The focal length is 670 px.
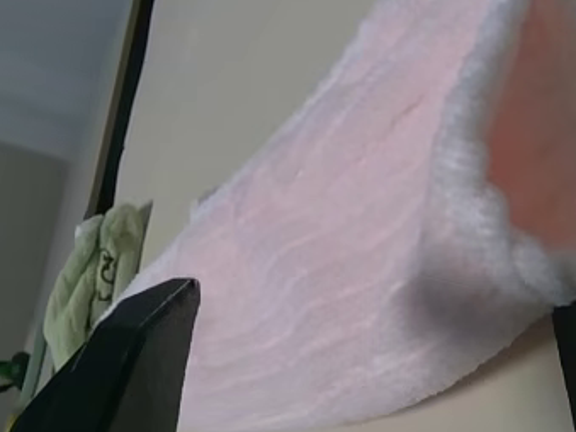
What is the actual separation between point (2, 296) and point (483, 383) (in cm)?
189.9

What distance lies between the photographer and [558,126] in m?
0.126

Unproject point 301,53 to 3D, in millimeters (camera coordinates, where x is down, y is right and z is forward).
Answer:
(-83, 7, 347)

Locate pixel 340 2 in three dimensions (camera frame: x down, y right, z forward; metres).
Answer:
(-0.098, 0.024, 0.313)

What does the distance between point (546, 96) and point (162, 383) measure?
88 mm

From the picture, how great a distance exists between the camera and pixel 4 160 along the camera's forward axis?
76.64 inches

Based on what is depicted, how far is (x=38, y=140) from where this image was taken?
6.585 ft

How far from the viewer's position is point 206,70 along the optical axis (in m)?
0.584

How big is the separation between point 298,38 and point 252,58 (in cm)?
9.1

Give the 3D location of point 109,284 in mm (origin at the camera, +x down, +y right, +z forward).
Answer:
(61, -157, 588)

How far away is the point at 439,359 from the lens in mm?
144

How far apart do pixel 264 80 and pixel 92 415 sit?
33.5cm

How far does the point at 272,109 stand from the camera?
364mm

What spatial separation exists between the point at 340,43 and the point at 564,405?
8.11 inches

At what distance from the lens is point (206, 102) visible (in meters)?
0.545

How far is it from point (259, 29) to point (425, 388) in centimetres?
33.8

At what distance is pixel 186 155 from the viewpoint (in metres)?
0.560

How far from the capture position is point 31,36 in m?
1.647
